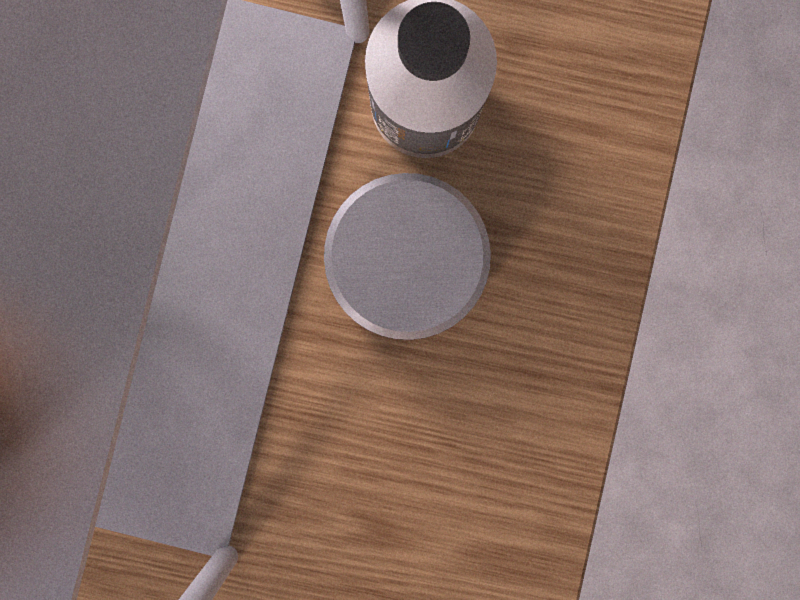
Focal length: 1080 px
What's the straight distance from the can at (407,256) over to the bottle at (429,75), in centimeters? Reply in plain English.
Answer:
Approximately 12.3cm.
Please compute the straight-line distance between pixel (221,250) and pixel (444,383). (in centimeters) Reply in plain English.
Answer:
Approximately 13.9cm.
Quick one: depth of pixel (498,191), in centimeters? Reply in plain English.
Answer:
58.0cm, roughly.
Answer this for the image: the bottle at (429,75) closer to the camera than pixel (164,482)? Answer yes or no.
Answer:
Yes
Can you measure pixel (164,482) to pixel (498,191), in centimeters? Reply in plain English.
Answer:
Roughly 23.7cm.
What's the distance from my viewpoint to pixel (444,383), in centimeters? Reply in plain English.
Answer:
Pixel (444,383) sits about 57.9cm away.
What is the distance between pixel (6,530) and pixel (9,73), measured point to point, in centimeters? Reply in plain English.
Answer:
Best guess: 10.8cm.
